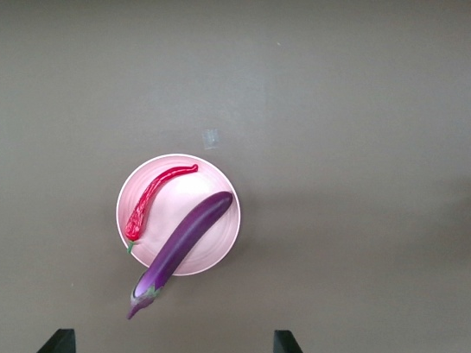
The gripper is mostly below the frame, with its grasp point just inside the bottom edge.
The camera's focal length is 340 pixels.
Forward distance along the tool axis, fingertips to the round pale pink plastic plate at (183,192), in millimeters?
382

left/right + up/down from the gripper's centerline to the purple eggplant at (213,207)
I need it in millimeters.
right by 34 / up by 37

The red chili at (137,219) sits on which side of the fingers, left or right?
left

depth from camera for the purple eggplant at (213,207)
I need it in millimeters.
506

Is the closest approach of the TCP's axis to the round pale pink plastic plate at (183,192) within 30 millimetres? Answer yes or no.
No.

